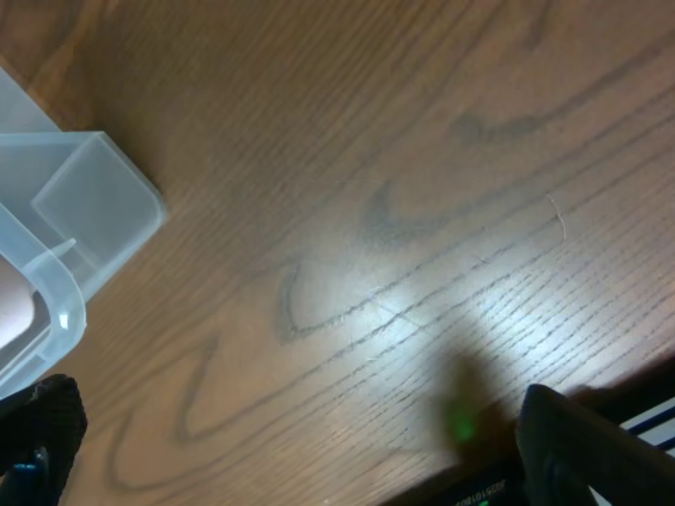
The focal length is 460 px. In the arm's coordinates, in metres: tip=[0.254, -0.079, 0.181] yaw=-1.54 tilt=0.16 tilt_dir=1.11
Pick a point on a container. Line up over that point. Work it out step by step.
Container: at (55, 203)
Where the gripper would land: (343, 199)
Offset right in the image ≈ -0.190 m
Offset up in the image ≈ -0.009 m
Image right, in the arm's axes = (cos(yaw), sin(yaw)) = (cos(-1.54), sin(-1.54)) = (0.031, -1.000)
Image up, in the arm's axes = (-sin(yaw), cos(yaw)) = (1.000, 0.031)
Move = offset right · image right + offset up · image up = -0.190 · (0.031, -1.000) + (-0.009) · (1.000, 0.031) = (-0.015, 0.190) m
New position = tip + move = (0.254, -0.079) + (-0.015, 0.190) = (0.239, 0.111) m
Distance to move = √((-0.015)² + 0.190²) = 0.191 m
Lined up already (within 0.02 m)? 0.191 ≥ 0.02, so no
